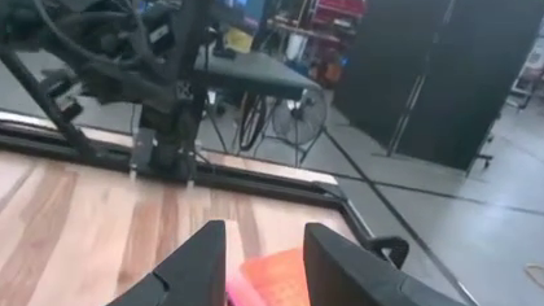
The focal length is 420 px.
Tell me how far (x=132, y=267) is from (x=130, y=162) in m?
0.268

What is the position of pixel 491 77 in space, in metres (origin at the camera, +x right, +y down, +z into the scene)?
(1.970, -0.684, 4.057)

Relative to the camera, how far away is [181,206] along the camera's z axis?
70.5 cm

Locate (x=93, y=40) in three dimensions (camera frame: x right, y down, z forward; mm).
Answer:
(-207, -130, 472)

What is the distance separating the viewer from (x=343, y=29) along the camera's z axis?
202.18 inches

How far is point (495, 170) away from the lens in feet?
16.165

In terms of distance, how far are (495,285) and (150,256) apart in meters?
2.561

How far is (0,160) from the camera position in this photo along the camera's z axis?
664 millimetres

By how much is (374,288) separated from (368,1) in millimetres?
5237

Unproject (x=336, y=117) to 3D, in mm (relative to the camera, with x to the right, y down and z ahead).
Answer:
(736, -418, 5111)

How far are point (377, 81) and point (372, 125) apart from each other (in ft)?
1.528

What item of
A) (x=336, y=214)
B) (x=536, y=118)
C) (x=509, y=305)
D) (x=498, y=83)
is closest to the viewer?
(x=336, y=214)

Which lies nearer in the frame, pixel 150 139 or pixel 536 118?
pixel 150 139

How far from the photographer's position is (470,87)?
4090 mm

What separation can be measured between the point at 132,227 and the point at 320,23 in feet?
15.936

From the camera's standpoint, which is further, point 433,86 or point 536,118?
point 536,118

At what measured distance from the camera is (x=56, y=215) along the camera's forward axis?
577 mm

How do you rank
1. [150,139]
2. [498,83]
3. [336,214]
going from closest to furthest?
[150,139] → [336,214] → [498,83]

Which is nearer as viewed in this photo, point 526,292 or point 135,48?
point 135,48

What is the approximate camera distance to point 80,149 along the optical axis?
2.384 ft

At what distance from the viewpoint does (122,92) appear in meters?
0.475

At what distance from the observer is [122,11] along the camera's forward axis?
0.472m

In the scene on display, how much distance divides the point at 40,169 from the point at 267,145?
9.301 feet
